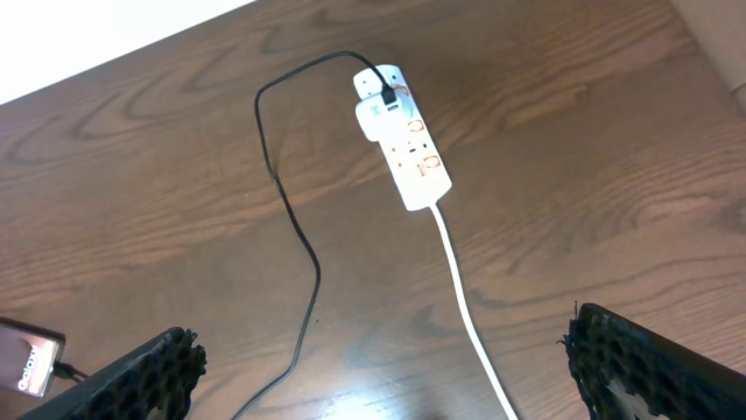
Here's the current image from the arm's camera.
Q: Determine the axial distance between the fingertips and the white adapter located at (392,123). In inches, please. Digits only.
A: 15.9
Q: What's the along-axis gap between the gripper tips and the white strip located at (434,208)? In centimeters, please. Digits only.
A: 37.6
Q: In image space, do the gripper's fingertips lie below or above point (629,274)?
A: below
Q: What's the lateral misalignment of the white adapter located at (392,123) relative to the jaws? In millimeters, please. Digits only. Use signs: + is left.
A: -25
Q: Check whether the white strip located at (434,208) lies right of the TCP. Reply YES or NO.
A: YES
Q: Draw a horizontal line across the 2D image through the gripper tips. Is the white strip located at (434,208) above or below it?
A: above
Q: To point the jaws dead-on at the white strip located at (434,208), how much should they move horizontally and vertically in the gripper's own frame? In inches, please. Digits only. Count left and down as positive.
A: -3.2, 5.2
